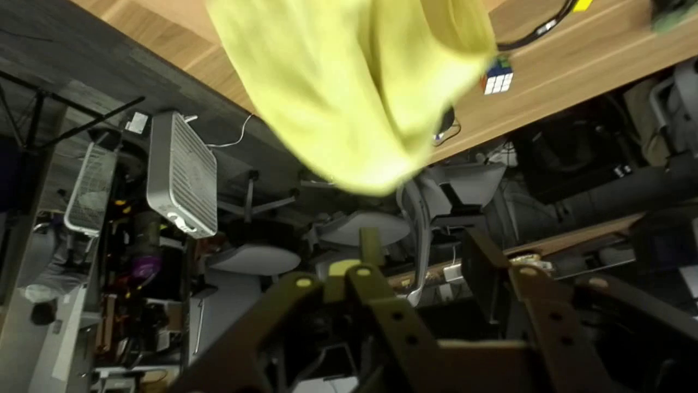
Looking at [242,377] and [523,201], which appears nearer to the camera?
[242,377]

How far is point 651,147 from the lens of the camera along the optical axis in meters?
1.81

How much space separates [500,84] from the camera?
2.987 ft

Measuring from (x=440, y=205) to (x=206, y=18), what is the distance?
60.54 inches

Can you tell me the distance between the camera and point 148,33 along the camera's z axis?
732mm

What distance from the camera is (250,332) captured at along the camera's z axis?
0.10 meters

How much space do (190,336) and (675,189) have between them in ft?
9.38

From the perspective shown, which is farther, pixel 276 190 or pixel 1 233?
pixel 276 190

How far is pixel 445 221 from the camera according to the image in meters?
1.73

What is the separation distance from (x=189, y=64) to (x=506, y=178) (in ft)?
8.19

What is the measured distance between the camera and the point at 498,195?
9.353ft

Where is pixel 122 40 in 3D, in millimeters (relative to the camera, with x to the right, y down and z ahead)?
(-903, -628, 1583)

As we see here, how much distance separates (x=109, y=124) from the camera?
2.01 metres

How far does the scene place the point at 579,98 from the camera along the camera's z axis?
3.631ft

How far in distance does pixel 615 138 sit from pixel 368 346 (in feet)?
7.96

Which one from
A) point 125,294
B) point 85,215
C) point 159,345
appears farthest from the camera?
point 159,345

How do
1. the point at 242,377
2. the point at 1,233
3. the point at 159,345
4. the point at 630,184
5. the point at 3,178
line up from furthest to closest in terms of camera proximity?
the point at 159,345, the point at 630,184, the point at 3,178, the point at 1,233, the point at 242,377

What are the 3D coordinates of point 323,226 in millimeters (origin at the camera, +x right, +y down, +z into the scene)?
(-163, 165, 2408)

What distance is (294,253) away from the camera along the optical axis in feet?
8.58

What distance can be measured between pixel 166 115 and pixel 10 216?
76.3 centimetres

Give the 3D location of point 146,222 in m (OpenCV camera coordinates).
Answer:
(-1.260, 0.149, 2.475)

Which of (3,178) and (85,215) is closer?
(3,178)

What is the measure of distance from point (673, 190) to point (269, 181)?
92.09 inches
